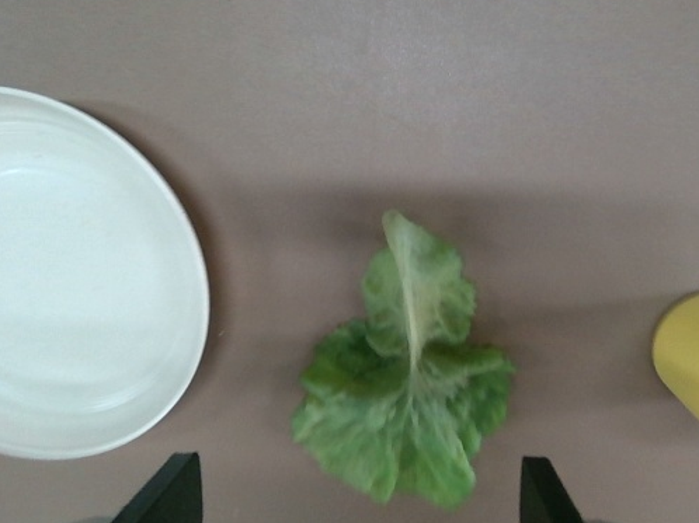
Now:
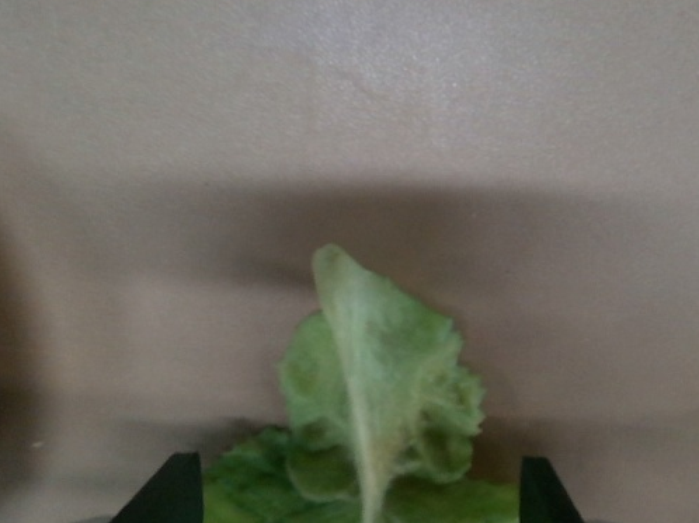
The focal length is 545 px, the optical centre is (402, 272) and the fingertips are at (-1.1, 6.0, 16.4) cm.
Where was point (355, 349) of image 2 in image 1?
[406, 263]
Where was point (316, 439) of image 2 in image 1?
[382, 322]
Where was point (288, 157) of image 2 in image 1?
[363, 163]
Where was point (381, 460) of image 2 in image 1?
[420, 327]
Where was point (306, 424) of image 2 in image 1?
[376, 313]
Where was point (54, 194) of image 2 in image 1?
[234, 190]
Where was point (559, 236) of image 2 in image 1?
[518, 204]
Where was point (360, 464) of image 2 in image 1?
[408, 330]
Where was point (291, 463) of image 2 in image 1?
[368, 336]
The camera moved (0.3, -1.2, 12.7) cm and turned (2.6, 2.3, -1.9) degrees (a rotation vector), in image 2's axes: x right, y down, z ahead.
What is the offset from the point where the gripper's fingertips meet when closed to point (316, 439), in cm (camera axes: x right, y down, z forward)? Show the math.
In image 1: (382, 322)
Lens distortion: small
With the camera's turn undone = (382, 322) rotated by (-2.6, -2.3, 1.9) degrees = (358, 346)
Shift in y = 346 − 439 = -93 px
Pixels from centre = 346 − 272 = 74 px
Depth = (focal length × move down − pixels from centre × move ahead) / shift = (545 × (-1.2) − 74 × 12.7) / (-93) = (-654 − 939.8) / (-93) = -1593.8 / (-93) = 17.1 cm
Right of the camera = (x − centre x) × depth / focal length = (316 − 402) × 17.1 / 545 = -2.7 cm
Down from the camera = (y − centre y) × depth / focal length = (439 − 272) × 17.1 / 545 = 5.2 cm
From the fingertips = (right, down, depth) − fingertips = (-2.7, 5.2, 17.1) − (-1.1, 6.0, 16.4) = (-1.6, -0.8, 0.7) cm
Between the fingers? maybe
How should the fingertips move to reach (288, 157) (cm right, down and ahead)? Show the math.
In image 1: (363, 163)
Lens distortion: small
With the camera's turn undone = (363, 163) rotated by (-2.6, -2.3, 1.9) degrees = (345, 187)
Shift in x = 345 − 288 = 57 px
Pixels from centre = 345 − 402 = -57 px
Depth = (focal length × move right − pixels from centre × move ahead) / shift = (545 × 0.3 − (-57) × 12.7) / 57 = (163.5 − (-723.9)) / 57 = 887.4 / 57 = 15.6 cm
Right of the camera = (x − centre x) × depth / focal length = (288 − 402) × 15.6 / 545 = -3.3 cm
Down from the camera = (y − centre y) × depth / focal length = (157 − 272) × 15.6 / 545 = -3.3 cm
From the fingertips = (right, down, depth) − fingertips = (-3.3, -3.3, 15.6) − (-1.1, 6.0, 16.4) = (-2.2, -9.3, -0.8) cm
Between the fingers? no
